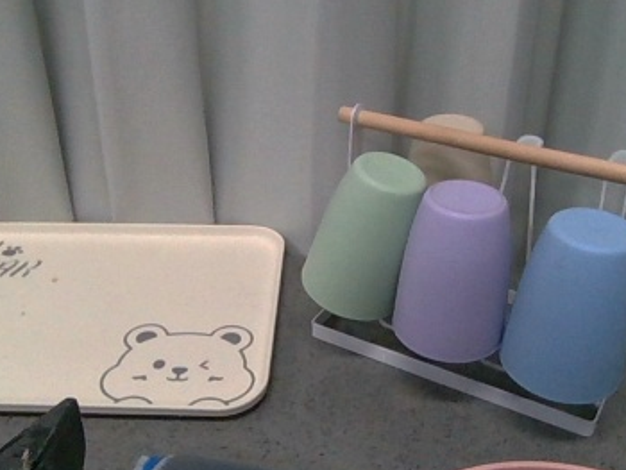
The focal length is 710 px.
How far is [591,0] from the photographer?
2.032 feet

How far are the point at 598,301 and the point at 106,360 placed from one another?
0.360m

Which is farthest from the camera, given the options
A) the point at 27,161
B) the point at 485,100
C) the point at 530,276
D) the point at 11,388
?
the point at 27,161

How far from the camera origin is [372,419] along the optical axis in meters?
0.500

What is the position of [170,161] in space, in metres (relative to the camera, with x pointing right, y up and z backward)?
(-0.136, 0.070, -0.682)

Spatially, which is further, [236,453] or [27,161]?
[27,161]

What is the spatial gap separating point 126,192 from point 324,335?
0.858ft

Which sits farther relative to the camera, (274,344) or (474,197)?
(274,344)

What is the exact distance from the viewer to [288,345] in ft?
1.894

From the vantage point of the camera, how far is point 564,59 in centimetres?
65.1

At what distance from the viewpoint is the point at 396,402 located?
51.6 cm

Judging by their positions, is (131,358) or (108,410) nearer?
(108,410)

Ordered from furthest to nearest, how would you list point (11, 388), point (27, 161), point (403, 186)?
point (27, 161)
point (11, 388)
point (403, 186)

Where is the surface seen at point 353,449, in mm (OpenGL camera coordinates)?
(27, -144, -474)

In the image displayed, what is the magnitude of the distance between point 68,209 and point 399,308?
39.9 cm

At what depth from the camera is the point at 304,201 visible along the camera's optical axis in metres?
0.687

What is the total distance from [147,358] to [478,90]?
359 millimetres

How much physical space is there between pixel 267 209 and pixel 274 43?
168 mm

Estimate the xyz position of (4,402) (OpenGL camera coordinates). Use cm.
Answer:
(-22.2, -12.1, -50.3)

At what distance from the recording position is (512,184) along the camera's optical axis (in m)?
0.558

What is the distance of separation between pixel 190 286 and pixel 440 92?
28.7cm

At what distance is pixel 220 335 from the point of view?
1.908 feet

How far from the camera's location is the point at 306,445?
477mm
